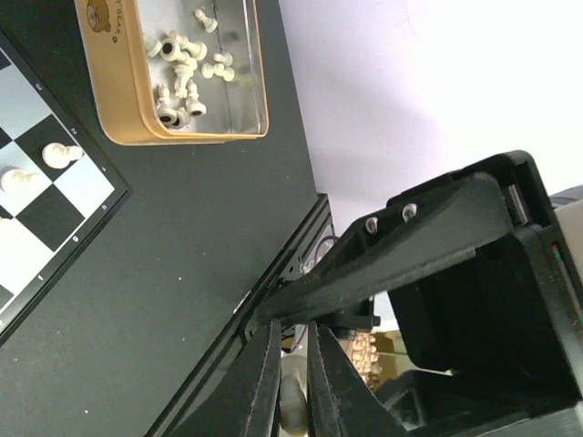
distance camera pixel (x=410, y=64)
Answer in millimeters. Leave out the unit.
609
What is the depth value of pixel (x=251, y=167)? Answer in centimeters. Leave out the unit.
48.8
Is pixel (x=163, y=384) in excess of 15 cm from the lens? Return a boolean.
true
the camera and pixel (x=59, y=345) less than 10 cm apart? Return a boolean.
false
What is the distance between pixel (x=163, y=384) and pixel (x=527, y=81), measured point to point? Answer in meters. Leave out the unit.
0.663
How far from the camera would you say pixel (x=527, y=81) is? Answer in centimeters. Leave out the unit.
56.4
